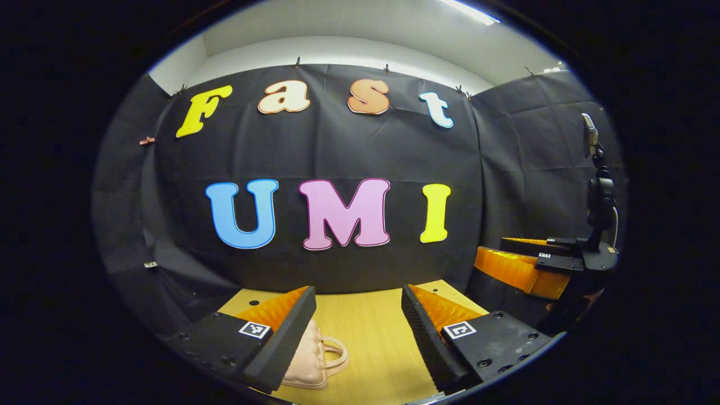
The estimated depth of the surface at [237, 258] from the camera is 71.5 cm.
The surface at [297, 139] has a depth from the camera of 70.3 cm.
The surface at [457, 227] and the surface at [457, 187] are 24.3 cm apart.
The depth at the surface at [361, 75] is 72.5 cm.
In this photo, of the surface at [457, 187] and the surface at [242, 165], the one closer to the camera is the surface at [242, 165].
Straight-line distance, the surface at [242, 165] to the surface at [361, 75]: 79.6 cm.
